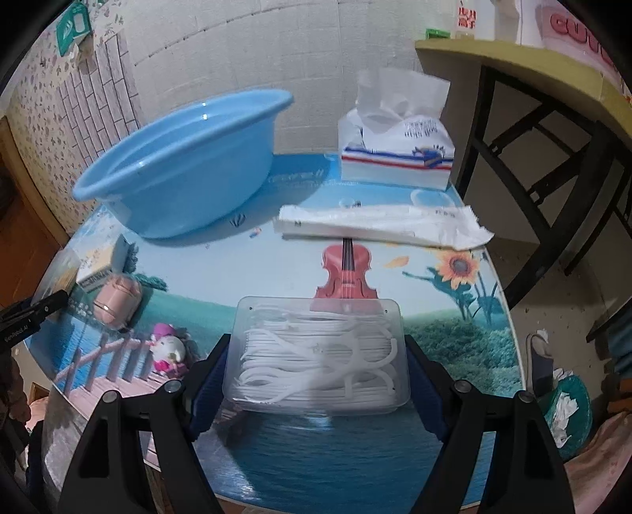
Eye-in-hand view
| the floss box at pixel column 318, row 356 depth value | 9.9 centimetres. |
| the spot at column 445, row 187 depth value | 22.7 centimetres. |
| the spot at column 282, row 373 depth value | 9.4 centimetres. |
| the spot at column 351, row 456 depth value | 9.4 centimetres. |
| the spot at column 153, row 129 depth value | 24.6 centimetres. |
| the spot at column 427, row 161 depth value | 20.4 centimetres. |
